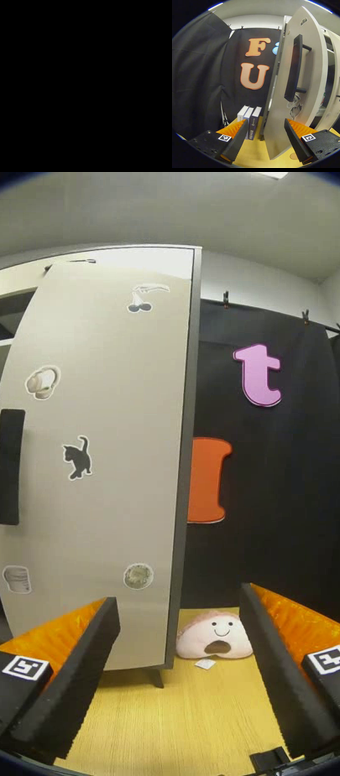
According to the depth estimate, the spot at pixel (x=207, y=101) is 691 millimeters from the camera.
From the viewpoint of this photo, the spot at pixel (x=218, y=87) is 810 millimeters away.
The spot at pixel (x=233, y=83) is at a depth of 851 millimeters.
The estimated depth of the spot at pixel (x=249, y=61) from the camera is 800 millimeters.
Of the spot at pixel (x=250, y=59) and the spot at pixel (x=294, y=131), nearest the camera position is the spot at pixel (x=294, y=131).
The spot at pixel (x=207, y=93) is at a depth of 691 millimeters.
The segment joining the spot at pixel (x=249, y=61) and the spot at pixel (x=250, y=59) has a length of 30 millimeters.
